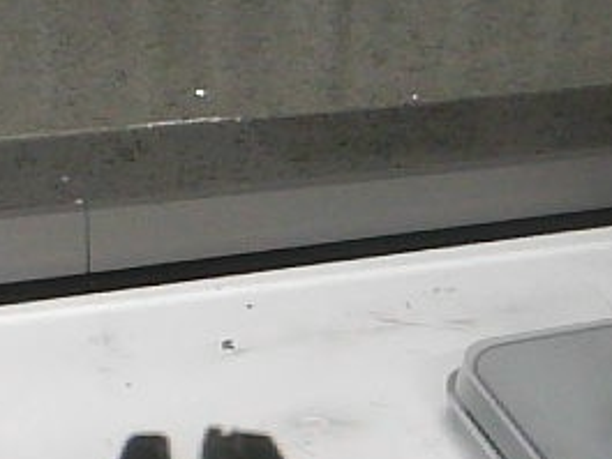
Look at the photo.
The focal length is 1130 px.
Between the surface at (303, 19) and the surface at (601, 409), the one closer to the camera is the surface at (601, 409).
Looking through the camera, the surface at (33, 139) is about 52 cm away.
The z-distance from the camera to the surface at (493, 390) is 48 cm.
Looking at the surface at (553, 370) and the surface at (460, 17), the one further back is the surface at (460, 17).
From the lens, the surface at (88, 282) is about 58 cm away.
